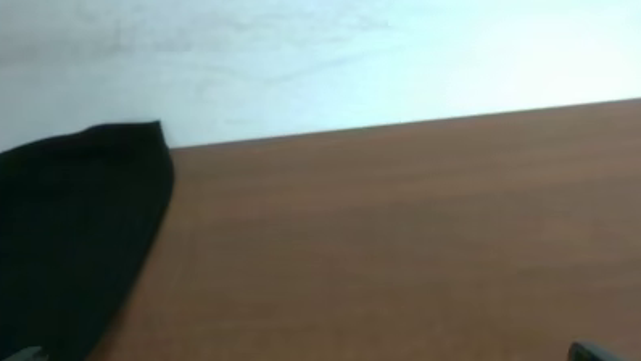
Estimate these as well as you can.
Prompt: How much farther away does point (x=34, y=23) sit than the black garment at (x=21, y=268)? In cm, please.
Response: 9.3

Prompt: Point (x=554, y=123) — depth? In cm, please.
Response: 58.4

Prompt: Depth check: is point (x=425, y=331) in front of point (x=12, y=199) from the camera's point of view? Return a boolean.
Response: true

